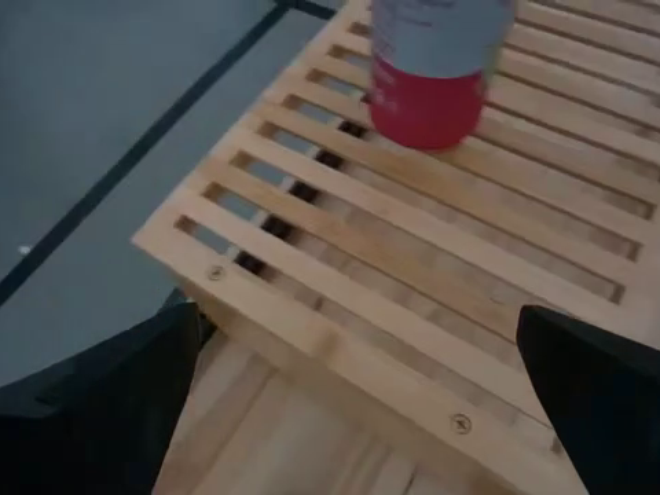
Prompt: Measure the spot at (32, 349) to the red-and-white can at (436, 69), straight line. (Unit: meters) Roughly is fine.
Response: 1.47

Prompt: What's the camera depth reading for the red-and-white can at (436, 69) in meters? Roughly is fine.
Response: 0.20

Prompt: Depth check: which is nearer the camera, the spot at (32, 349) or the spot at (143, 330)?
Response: spot at (143, 330)

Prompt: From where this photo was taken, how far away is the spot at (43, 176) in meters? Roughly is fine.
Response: 1.59

